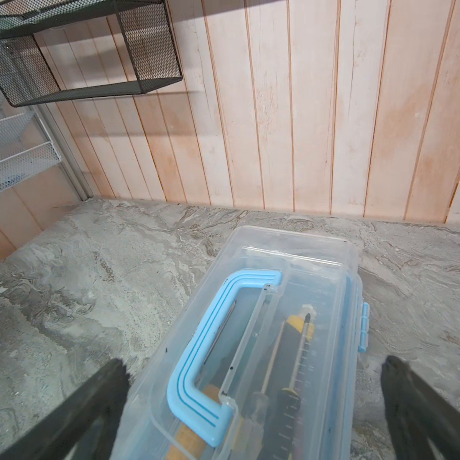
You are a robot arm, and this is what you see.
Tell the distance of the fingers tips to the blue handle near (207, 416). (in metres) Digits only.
0.097
